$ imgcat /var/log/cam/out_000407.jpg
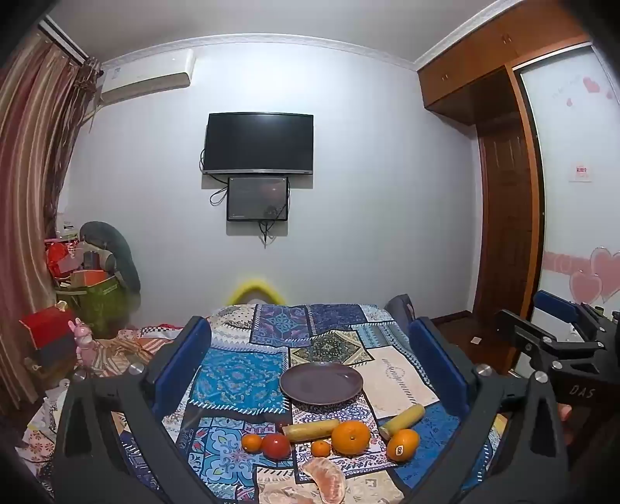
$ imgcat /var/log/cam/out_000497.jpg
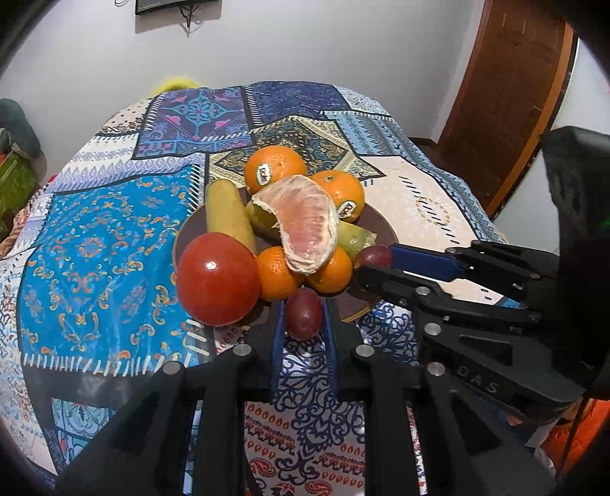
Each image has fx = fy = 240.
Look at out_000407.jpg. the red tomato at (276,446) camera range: 0.28 metres.
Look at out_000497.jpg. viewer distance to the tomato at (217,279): 0.11 metres.
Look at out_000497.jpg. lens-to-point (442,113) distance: 1.60 metres.
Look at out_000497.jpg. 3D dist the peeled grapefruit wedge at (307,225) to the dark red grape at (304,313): 0.06 metres.
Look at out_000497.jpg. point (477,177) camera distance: 1.48 metres.
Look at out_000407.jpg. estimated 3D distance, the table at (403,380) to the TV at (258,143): 1.48 metres.
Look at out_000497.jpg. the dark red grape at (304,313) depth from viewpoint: 0.12 metres.
